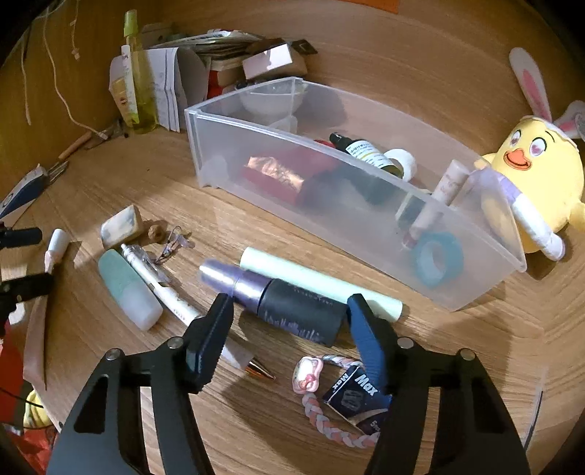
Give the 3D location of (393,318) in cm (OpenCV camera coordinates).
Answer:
(6.5, 4.7, 12.3)

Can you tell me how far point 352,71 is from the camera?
255 mm

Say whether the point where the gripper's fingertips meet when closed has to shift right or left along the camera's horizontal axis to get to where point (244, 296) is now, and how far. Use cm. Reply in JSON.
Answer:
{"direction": "left", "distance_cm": 2.4}

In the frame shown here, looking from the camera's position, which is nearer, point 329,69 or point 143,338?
point 143,338

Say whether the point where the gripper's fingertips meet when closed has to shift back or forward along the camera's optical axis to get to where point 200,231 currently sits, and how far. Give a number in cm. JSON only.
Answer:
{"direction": "forward", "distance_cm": 3.8}

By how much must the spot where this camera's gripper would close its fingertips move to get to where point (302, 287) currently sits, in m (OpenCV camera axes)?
(0.007, -0.012, -0.007)

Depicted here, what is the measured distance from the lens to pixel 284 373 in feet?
0.36

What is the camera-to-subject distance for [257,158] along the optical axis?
14.3 cm

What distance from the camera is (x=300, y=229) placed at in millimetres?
176

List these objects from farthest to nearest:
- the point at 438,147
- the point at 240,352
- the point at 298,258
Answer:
1. the point at 438,147
2. the point at 298,258
3. the point at 240,352

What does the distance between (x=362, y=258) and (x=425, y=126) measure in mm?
165

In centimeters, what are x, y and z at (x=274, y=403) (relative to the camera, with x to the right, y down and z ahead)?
(-0.7, 8.6, 9.9)

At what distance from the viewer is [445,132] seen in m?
0.25

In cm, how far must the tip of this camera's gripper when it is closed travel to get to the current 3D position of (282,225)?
7.0

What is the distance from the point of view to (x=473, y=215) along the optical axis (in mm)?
174

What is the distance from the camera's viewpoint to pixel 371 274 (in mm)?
155

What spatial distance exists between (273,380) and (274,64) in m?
0.34

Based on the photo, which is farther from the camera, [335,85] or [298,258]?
[335,85]

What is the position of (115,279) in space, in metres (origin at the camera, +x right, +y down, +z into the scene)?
(-0.116, 0.025, 0.118)

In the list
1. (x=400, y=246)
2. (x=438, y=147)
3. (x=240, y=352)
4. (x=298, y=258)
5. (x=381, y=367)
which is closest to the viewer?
(x=381, y=367)

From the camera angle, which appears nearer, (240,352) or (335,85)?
(240,352)

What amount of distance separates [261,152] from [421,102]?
0.906 ft

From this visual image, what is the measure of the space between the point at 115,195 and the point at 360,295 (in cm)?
24.9

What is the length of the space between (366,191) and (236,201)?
0.12m

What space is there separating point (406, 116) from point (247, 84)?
0.702ft

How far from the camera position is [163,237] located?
0.16 m

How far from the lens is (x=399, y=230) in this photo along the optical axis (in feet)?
0.40
